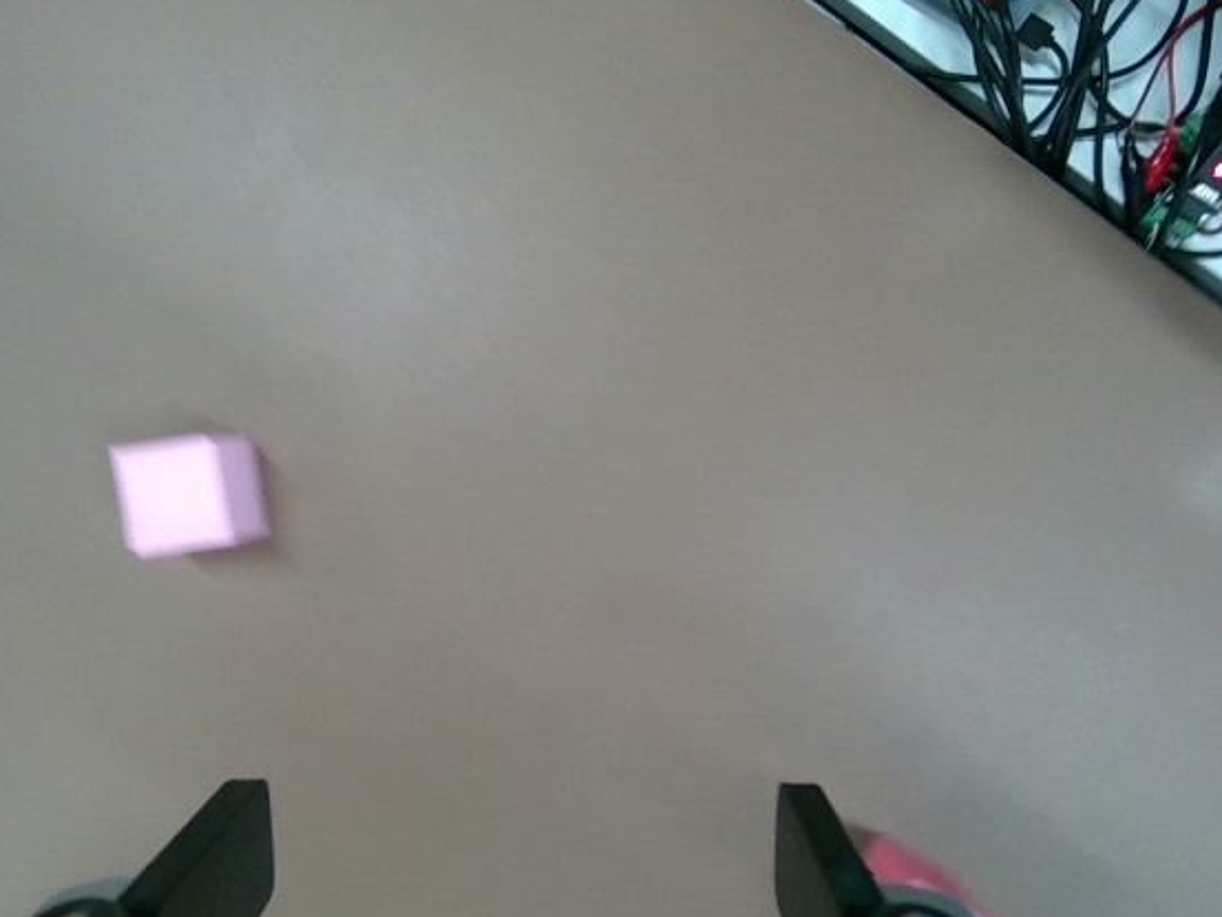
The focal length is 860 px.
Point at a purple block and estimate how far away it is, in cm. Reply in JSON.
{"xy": [188, 489], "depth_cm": 50.3}
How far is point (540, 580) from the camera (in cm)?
56.2
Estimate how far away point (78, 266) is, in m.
0.548
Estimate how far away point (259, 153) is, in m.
0.540
